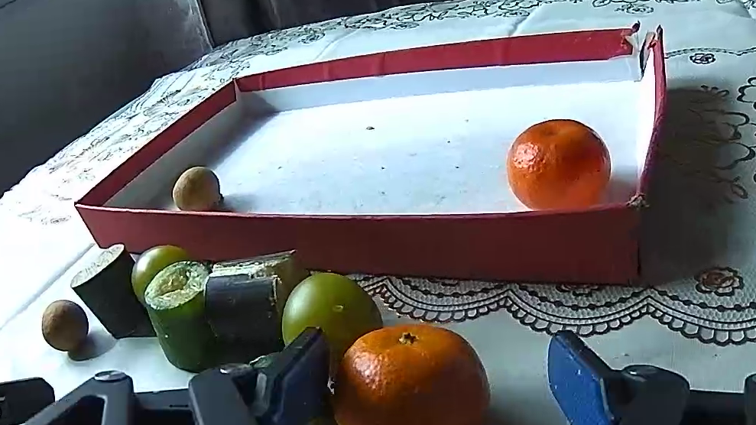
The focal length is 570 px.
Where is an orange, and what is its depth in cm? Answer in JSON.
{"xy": [412, 394], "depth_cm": 12.2}
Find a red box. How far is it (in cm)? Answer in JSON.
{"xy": [339, 163], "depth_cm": 33.3}
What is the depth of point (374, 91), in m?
0.40
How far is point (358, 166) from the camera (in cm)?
32.3
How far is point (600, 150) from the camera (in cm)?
22.8
